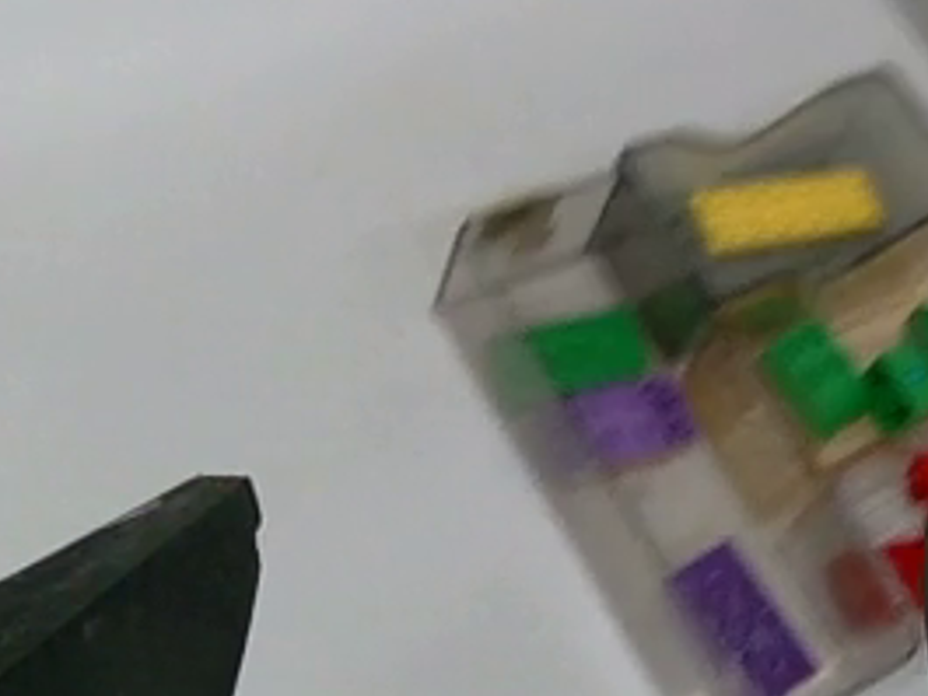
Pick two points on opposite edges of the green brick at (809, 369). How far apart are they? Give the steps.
Real size ~ 4.8 cm
Opposite edges: (782, 334), (847, 420)
Size in the image = sqrt((847 - 782)**2 + (420 - 334)**2) = 108 px
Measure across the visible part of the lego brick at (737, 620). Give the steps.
Real size ~ 6.1 cm
Opposite edges: (694, 561), (789, 691)
Size in the image = sqrt((789 - 694)**2 + (691 - 561)**2) = 161 px
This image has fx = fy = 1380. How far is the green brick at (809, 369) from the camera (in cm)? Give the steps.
Distance = focal length * real size / size in the image = 1380 * 4.8 / 108 = 61.3 cm
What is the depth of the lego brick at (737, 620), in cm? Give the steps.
Distance = focal length * real size / size in the image = 1380 * 6.1 / 161 = 52.3 cm
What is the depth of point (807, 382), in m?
0.600
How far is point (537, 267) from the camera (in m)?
0.599
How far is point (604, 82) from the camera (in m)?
0.679
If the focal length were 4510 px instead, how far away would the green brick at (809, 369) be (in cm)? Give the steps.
Distance = focal length * real size / size in the image = 4510 * 4.8 / 108 = 200.4 cm
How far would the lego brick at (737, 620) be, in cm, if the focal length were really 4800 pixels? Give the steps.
Distance = focal length * real size / size in the image = 4800 * 6.1 / 161 = 181.9 cm
